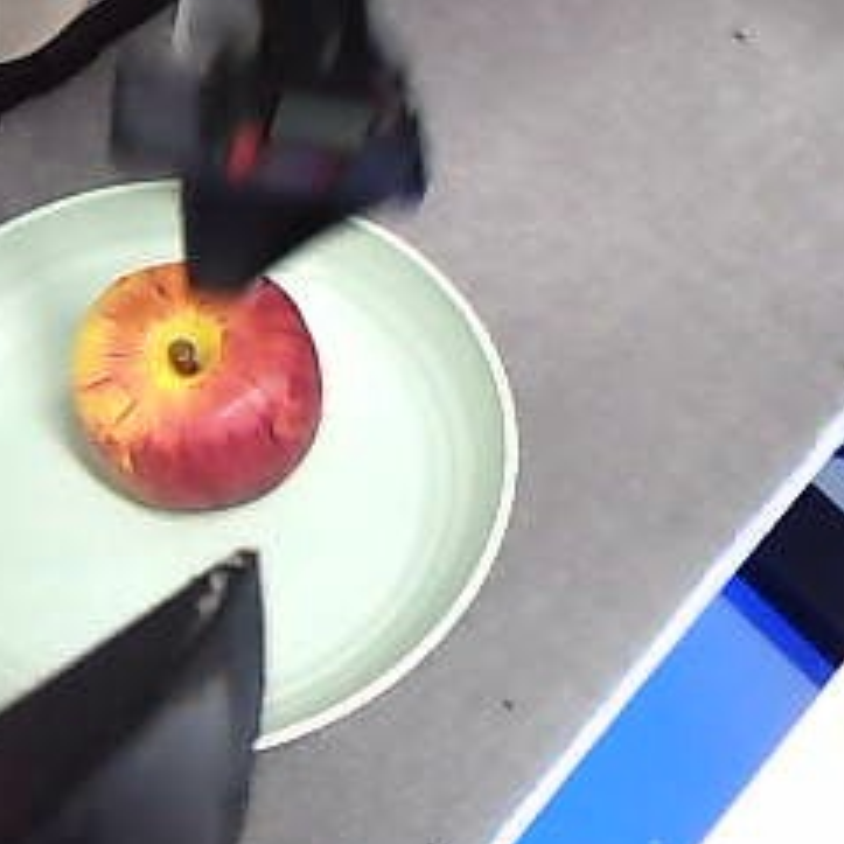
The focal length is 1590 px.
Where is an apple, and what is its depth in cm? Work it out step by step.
Location: (197, 383)
Edges: (75, 386), (320, 386)
Size in pixels = 320 - 75 = 245 px
Actual size: about 6.8 cm
Depth = focal length * actual size / size in pixels = 1590 * 6.8 / 245 = 44.1 cm
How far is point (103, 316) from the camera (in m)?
0.449
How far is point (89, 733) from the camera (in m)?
0.097
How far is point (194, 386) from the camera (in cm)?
44.2
